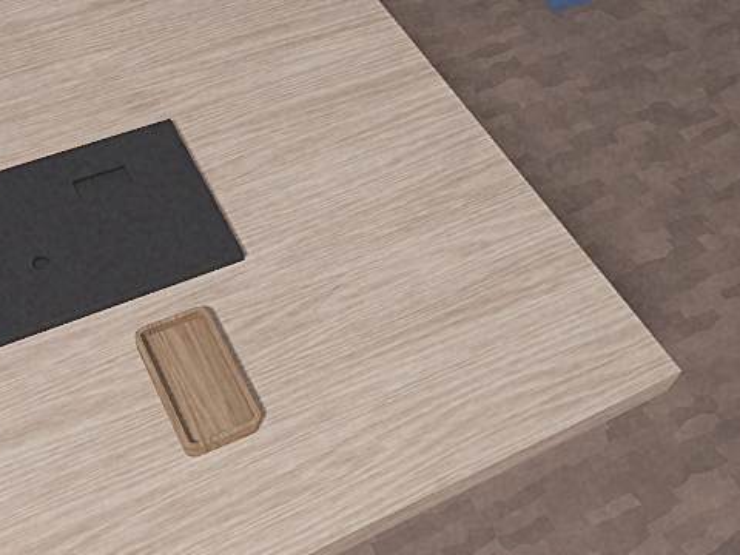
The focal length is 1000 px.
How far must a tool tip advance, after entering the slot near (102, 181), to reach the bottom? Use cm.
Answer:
~0.3 cm.
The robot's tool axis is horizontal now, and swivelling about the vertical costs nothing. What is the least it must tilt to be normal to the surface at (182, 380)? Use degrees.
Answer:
~90°.
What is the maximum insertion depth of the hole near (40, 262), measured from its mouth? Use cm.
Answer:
~0.4 cm.
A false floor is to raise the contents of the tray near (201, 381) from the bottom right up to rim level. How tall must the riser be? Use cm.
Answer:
~0.8 cm.
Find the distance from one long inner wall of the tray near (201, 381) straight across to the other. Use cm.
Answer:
~4.1 cm.
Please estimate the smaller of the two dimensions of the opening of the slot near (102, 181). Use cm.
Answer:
~1.7 cm.
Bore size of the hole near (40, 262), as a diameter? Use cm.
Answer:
~1.1 cm.
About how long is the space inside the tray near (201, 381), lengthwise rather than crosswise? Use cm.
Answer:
~8.1 cm.
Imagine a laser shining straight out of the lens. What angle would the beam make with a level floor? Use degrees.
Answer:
~55°.
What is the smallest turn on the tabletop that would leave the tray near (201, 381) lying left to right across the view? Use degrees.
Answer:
~62°.
